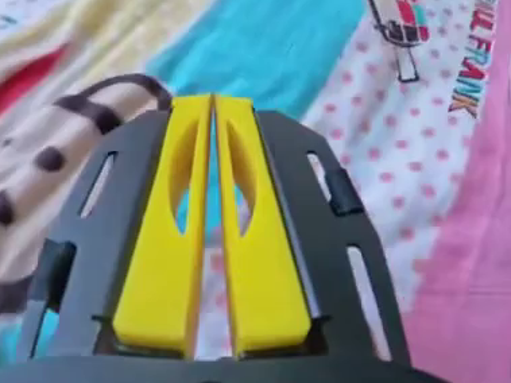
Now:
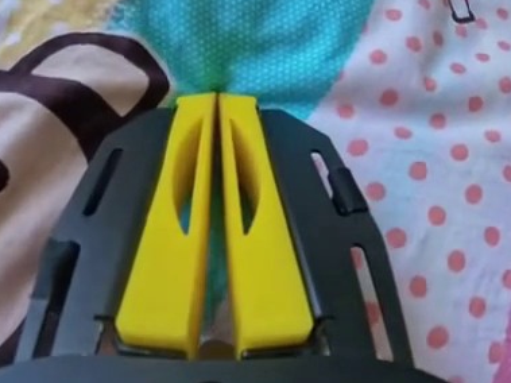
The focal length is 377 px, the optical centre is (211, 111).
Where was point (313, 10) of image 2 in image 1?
[287, 74]
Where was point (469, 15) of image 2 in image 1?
[415, 76]
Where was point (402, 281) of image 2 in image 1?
hidden
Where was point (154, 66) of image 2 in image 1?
hidden
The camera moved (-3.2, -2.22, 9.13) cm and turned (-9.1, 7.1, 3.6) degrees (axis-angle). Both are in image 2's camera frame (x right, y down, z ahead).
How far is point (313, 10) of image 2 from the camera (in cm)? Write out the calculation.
Same point in image 1: (287, 74)
Lens distortion: small
With the camera's turn undone = (287, 74) rotated by (9.1, -7.1, -3.6) degrees = (236, 10)
Parallax in x = 236 - 313 = -77 px
Pixels from centre = 236 - 211 = 25 px
Depth = (focal length · move right - pixels from centre · move ahead) / parallax = (377 · (-3.2) - 25 · 9.13) / (-77) = (-1206.4 - 228.25) / (-77) = -1434.65 / (-77) = 18.6 cm
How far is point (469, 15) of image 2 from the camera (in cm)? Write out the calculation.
Same point in image 1: (415, 76)
Lens distortion: too large to triangulate
Depth by eye ≈ 18.9 cm
